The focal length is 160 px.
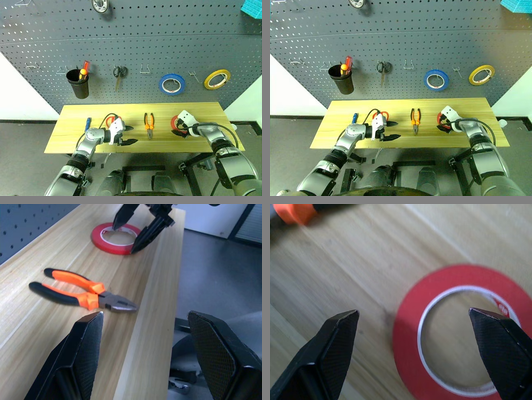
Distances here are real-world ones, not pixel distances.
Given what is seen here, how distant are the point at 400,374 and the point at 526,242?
0.502 ft

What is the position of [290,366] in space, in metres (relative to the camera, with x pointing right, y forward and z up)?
(-0.038, 0.056, -0.023)

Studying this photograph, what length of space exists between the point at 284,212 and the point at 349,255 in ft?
0.171

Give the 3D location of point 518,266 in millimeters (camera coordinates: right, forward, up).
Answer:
(101, 134, 29)

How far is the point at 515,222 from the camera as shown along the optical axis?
5.59 inches

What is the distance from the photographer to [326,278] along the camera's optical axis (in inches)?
4.94

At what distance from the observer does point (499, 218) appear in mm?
142

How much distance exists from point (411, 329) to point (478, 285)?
6.1 cm

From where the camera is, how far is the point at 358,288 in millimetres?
126

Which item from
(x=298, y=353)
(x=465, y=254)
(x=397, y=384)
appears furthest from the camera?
(x=465, y=254)

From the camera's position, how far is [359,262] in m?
0.129

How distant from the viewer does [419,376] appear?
0.364 feet

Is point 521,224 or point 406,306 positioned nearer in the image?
point 406,306

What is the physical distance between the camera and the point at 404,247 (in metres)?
0.134

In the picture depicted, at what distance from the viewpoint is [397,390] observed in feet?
0.369

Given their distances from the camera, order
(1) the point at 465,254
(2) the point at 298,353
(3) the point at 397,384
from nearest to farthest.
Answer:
(2) the point at 298,353, (3) the point at 397,384, (1) the point at 465,254

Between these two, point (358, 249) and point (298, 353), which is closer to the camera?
point (298, 353)

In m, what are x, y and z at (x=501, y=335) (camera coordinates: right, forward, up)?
(0.046, 0.070, -0.015)

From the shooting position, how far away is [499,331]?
7.2cm

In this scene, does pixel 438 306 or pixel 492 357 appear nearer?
pixel 492 357

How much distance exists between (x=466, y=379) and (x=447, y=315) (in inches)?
1.84

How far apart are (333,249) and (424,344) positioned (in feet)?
0.340

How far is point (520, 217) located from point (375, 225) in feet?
0.426
